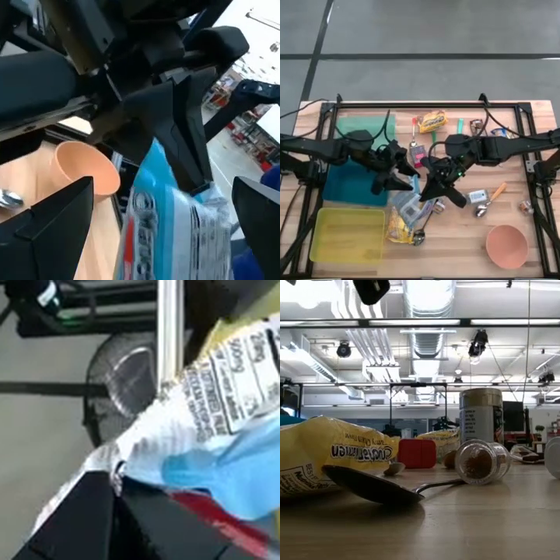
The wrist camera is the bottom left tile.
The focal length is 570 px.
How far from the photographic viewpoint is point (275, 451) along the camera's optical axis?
0.11 m

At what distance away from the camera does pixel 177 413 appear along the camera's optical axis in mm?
105

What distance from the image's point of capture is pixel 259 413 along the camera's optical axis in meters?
0.11

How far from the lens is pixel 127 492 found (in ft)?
0.32

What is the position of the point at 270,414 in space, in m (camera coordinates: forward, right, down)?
(0.107, 0.023, -0.001)

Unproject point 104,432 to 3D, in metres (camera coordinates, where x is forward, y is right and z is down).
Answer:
(1.457, -0.094, 0.030)

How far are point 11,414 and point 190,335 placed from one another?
1.64 metres

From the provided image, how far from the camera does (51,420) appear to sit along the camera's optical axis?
2047mm

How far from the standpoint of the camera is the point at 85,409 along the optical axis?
1.47 metres

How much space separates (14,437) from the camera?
81.00 inches

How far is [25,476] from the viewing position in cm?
189.2

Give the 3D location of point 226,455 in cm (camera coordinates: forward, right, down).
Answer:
(10.5, 1.5, 0.6)

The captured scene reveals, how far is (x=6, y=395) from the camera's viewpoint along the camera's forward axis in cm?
227.4
